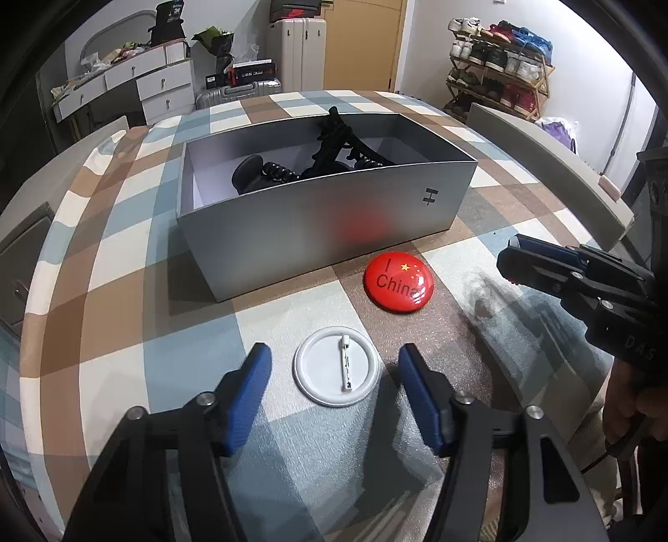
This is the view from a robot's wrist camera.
Less than 10 cm between the lens and the silver open box near (x=317, y=220)? Yes or no? No.
If I'm looking through this camera, how far away is the white pin-back badge near (x=336, y=372)? Answer in a sentence. From the viewpoint of this photo, the white pin-back badge near (x=336, y=372) is 12.0 cm away.
dist the silver open box near (x=317, y=220) to the white pin-back badge near (x=336, y=372)? Answer in a sentence. The distance of the silver open box near (x=317, y=220) from the white pin-back badge near (x=336, y=372) is about 7.6 cm.
Which is the far one, the spot at (x=479, y=174) or the spot at (x=450, y=258)? Answer in a sentence. In this photo, of the spot at (x=479, y=174) and the spot at (x=450, y=258), the more distant one is the spot at (x=479, y=174).
